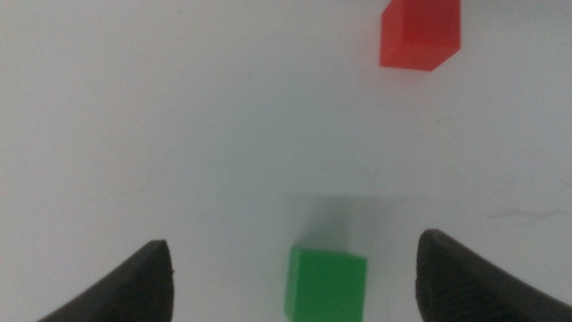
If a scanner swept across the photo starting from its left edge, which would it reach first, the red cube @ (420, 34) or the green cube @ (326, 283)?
the green cube
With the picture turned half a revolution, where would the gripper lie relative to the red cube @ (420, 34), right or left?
right
